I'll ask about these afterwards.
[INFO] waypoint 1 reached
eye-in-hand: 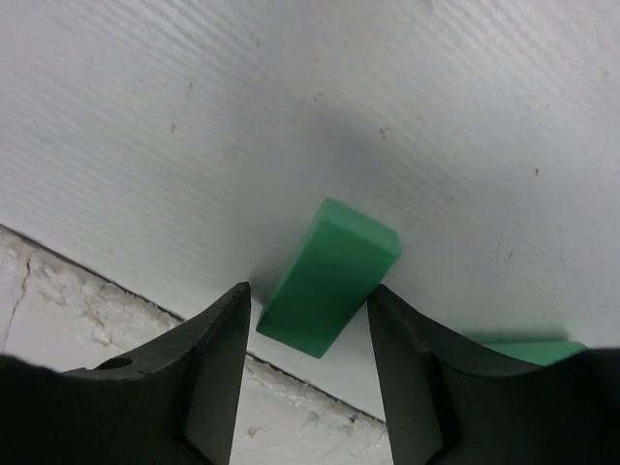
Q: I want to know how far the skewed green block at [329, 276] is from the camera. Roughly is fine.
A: 13 centimeters
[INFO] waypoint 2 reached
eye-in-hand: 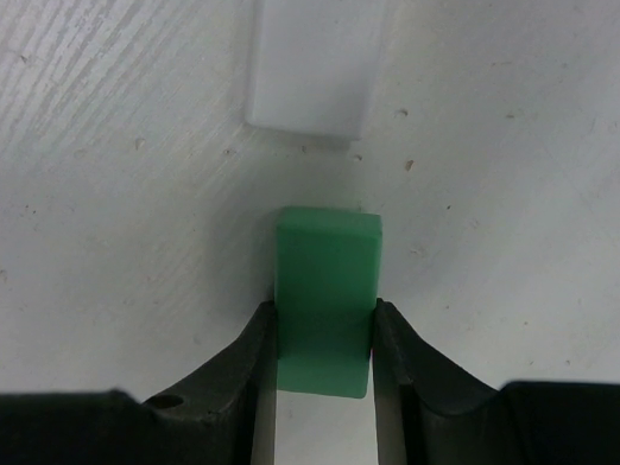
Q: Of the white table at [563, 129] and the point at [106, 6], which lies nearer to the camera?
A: the point at [106, 6]
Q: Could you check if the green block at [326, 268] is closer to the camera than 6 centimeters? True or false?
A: false
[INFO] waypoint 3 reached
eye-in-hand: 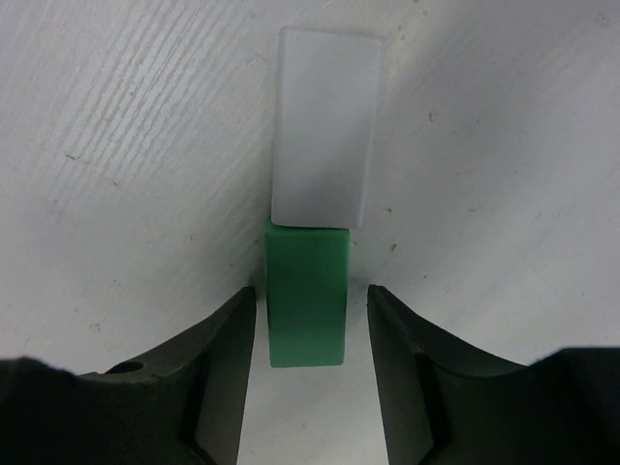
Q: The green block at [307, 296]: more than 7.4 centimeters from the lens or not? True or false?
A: true
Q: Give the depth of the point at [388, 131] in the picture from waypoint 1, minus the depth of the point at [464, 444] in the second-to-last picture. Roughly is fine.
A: 7 centimeters
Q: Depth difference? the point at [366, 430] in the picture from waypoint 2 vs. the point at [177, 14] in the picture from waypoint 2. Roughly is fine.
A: 6 centimeters
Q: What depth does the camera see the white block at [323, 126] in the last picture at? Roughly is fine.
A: 12 centimeters
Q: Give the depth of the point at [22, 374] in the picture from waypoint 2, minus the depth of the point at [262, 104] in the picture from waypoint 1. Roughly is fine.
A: 3 centimeters
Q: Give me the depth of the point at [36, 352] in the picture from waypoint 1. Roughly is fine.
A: 17 centimeters
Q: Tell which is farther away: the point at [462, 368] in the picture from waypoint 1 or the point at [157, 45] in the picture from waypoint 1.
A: the point at [157, 45] in the picture from waypoint 1
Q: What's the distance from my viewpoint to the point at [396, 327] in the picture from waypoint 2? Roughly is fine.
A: 11 centimeters
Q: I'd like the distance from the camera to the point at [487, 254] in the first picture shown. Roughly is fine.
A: 13 centimeters
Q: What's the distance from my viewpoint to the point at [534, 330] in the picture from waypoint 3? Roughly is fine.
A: 17 centimeters
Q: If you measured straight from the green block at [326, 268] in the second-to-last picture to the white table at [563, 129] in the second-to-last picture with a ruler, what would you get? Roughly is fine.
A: 8 centimeters
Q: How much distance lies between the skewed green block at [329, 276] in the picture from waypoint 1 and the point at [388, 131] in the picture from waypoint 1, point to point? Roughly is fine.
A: 5 centimeters
